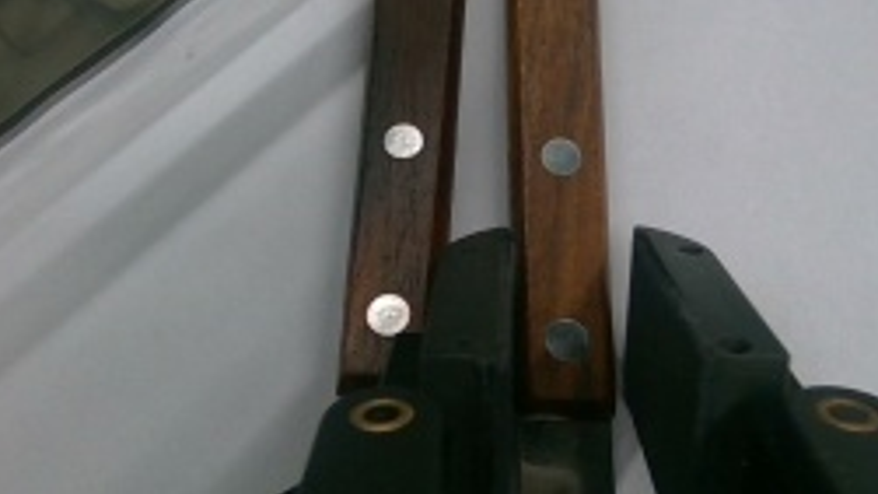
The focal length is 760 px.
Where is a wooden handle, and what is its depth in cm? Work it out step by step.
Location: (404, 197)
Opposite edges: (366, 120), (453, 128)
Span in the image = √((453 - 366)² + (128 - 120)²) = 87 px
True span ≈ 1.3 cm
Depth = focal length × true span / span in the image = 760 × 1.3 / 87 = 11.4 cm
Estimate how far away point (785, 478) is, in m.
0.065
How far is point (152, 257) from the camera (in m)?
0.117
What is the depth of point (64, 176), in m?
0.121
